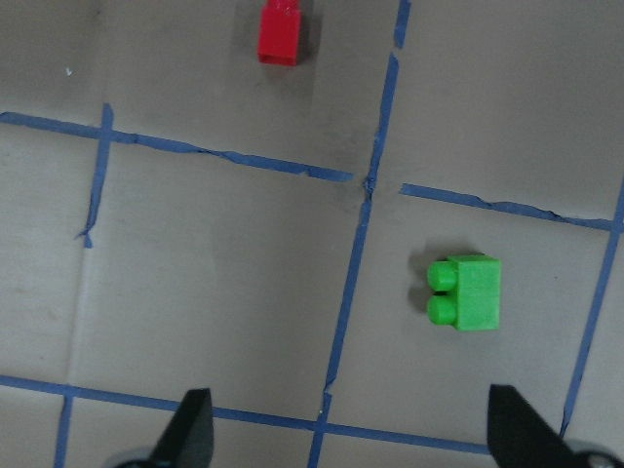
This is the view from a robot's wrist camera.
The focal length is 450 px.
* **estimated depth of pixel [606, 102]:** 16.2 inches.
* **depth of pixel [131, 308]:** 16.4 inches.
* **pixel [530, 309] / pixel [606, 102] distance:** 8.0 inches.
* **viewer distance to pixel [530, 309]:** 17.1 inches.
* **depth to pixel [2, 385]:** 16.6 inches.
